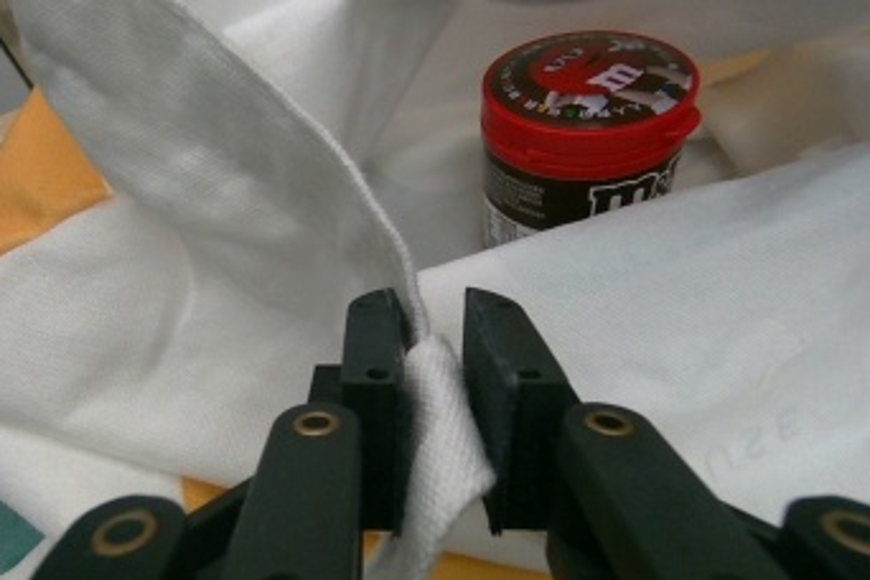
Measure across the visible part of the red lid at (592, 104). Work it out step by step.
Physical span ≈ 5.8 cm
Edges: (484, 104), (693, 104)
Span in pixels = 693 - 484 = 209 px
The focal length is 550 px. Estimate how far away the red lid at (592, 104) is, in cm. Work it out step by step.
Distance from the camera = focal length * physical span / span in pixels = 550 * 5.8 / 209 = 15.3 cm
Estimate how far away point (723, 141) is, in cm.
22.8
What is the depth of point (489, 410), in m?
0.083
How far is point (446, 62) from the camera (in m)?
0.215
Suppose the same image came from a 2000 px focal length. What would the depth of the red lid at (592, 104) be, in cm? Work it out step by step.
Distance from the camera = focal length * physical span / span in pixels = 2000 * 5.8 / 209 = 55.5 cm
